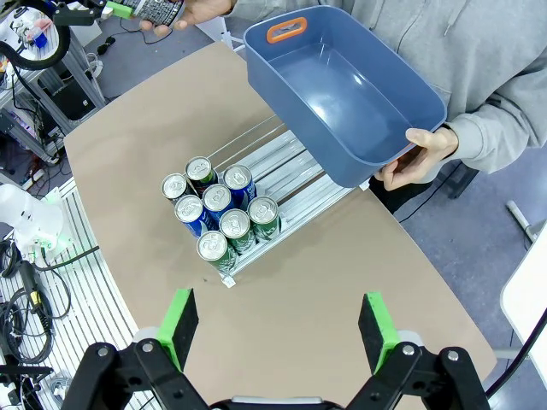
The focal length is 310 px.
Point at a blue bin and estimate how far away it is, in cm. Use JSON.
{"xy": [343, 91], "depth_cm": 49.5}
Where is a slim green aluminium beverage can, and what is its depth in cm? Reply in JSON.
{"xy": [262, 211], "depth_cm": 51.8}
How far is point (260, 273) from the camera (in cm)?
62.0
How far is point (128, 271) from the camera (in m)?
0.64
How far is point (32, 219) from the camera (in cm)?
69.1
